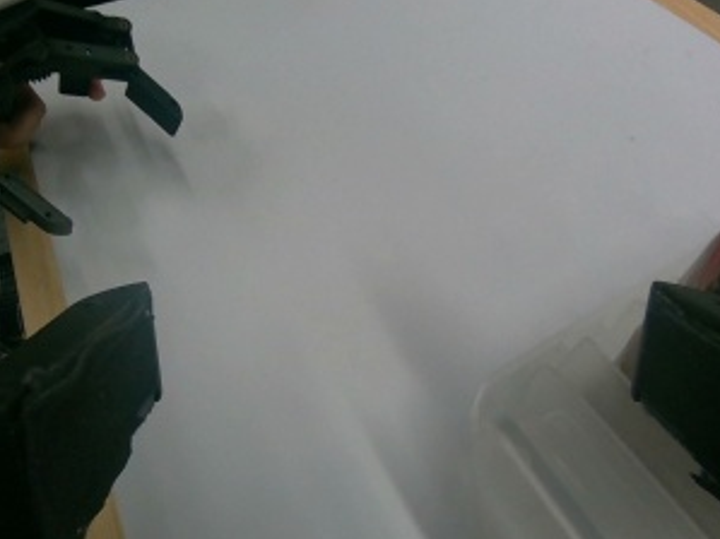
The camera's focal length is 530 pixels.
Point 388,119 is how far from the camera? (Unit: metres)
=> 0.376
Assess if point 569,480 is at a larger distance from the camera than point 420,200.
=> nope
depth from camera for point 319,443
(Unit: metres)
=> 0.257
I'm trying to tell which is farther from the camera, point 415,419 or point 718,114.
=> point 718,114
What distance is point 343,152 from the camera at? (Unit: metres)
=> 0.360
